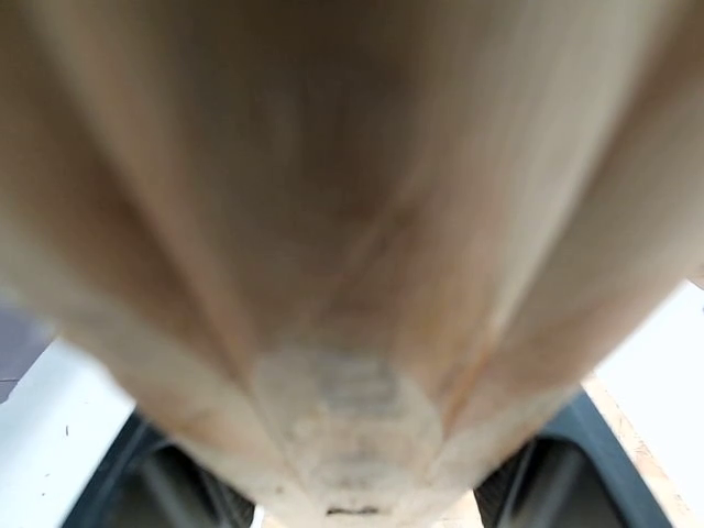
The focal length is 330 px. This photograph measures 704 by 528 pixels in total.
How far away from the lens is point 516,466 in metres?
0.059

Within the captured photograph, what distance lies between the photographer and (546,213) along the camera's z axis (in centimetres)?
3.9

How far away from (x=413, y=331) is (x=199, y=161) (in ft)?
0.110

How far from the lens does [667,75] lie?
0.034 metres

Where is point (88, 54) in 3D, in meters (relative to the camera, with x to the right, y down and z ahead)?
(-0.026, -0.021, 0.031)

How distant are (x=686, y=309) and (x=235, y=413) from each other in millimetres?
430

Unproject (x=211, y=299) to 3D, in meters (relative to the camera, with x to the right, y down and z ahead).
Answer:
(-0.018, 0.003, 0.041)

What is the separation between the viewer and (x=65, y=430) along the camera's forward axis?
0.233 metres

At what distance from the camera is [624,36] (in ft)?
0.112

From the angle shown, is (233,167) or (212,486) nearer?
(233,167)

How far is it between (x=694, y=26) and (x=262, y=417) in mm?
75

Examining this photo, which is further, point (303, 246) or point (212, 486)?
point (212, 486)

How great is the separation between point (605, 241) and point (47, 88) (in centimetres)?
6.4

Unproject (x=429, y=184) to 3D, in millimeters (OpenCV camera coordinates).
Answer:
(7, -9, 33)

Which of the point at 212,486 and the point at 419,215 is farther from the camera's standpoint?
the point at 212,486

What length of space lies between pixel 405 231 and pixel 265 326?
0.077 ft

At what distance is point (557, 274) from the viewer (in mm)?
43

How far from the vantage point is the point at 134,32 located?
31 millimetres

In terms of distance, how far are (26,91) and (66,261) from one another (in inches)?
0.68

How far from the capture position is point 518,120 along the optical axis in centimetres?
3.5

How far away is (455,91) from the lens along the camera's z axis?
31 millimetres
